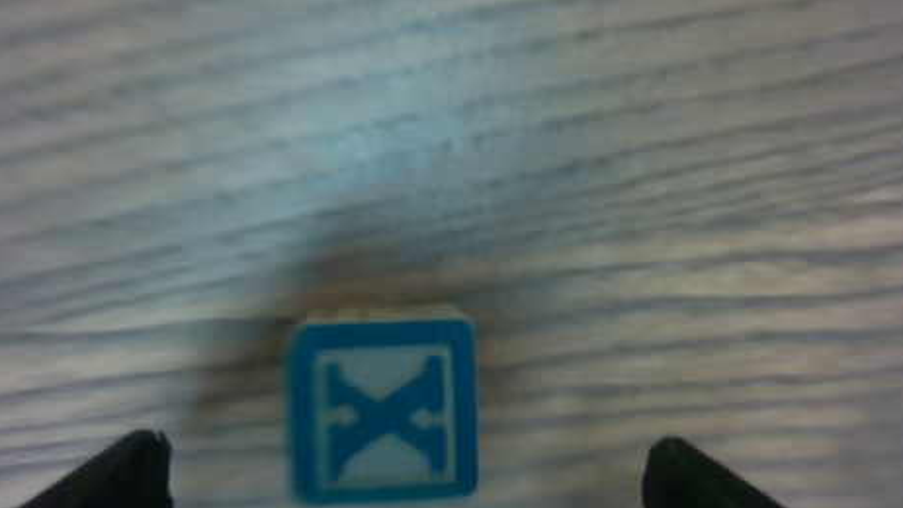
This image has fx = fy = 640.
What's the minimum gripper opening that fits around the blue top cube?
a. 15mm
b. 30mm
b
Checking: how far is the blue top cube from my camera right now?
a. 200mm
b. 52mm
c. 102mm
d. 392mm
c
